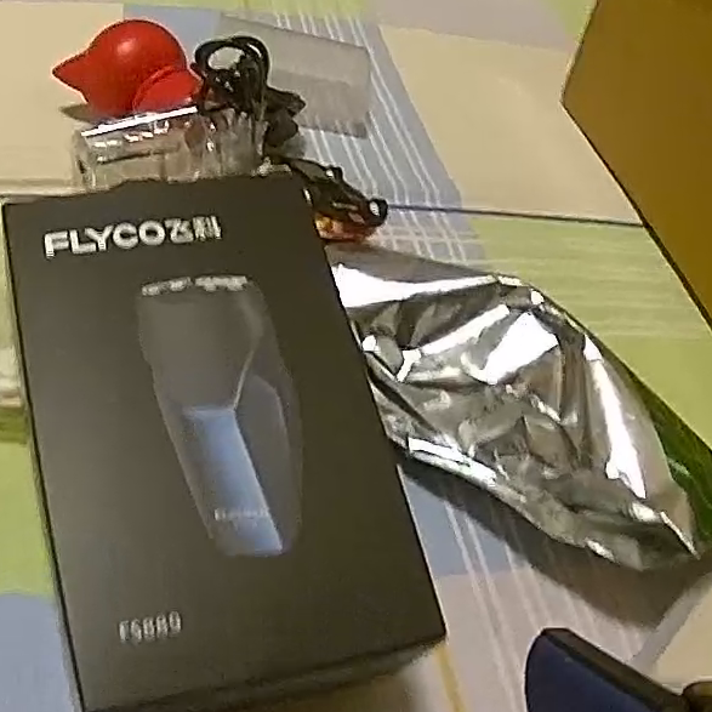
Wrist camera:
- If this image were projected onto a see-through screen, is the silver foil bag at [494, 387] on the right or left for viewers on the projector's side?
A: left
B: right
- B
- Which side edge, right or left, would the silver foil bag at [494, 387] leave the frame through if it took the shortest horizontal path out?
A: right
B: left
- A
